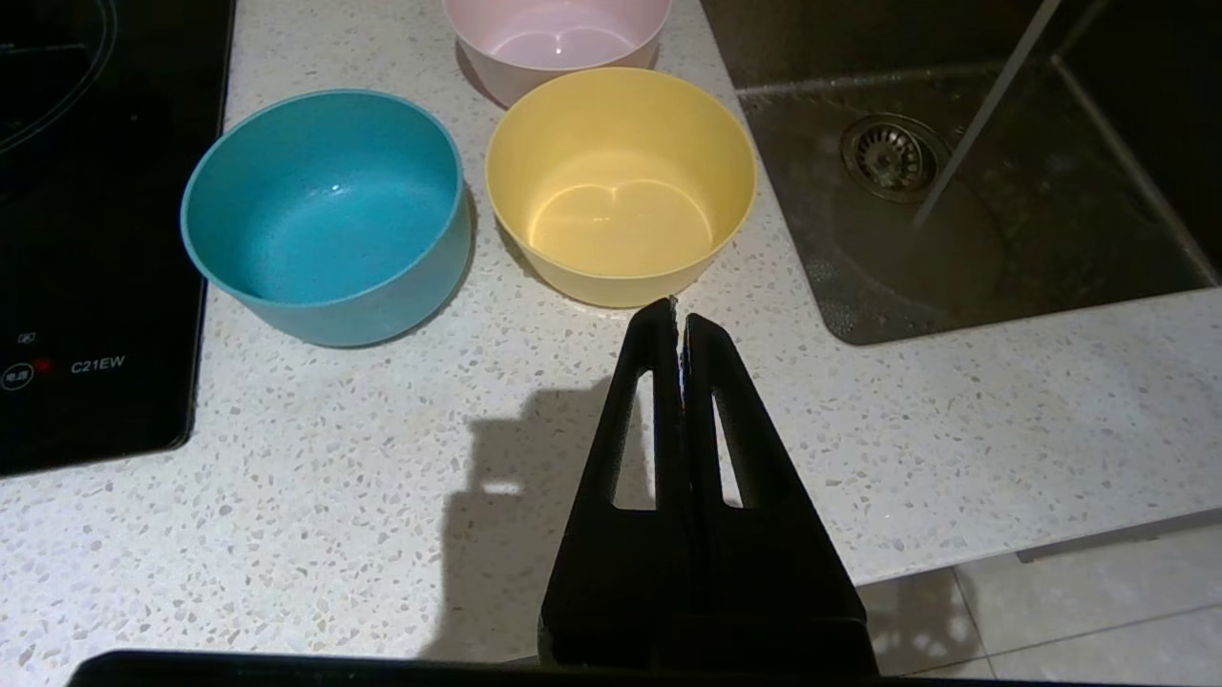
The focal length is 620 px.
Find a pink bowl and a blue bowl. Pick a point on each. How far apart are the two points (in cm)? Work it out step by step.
Pink bowl: at (558, 33), depth ≈ 36.9 cm
Blue bowl: at (325, 210), depth ≈ 29.9 cm
Gap across the image ≈ 16.2 cm
Depth gap = 36.9 − 29.9 = 7.0 cm
Straight-line distance = √(gap across the image² + depth gap²) = √(16.2² + 7.0²) = 17.6 cm
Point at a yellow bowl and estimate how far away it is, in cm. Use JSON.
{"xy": [619, 181], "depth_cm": 31.5}
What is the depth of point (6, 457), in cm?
24.4
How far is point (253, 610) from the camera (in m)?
0.23
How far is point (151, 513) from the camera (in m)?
0.24
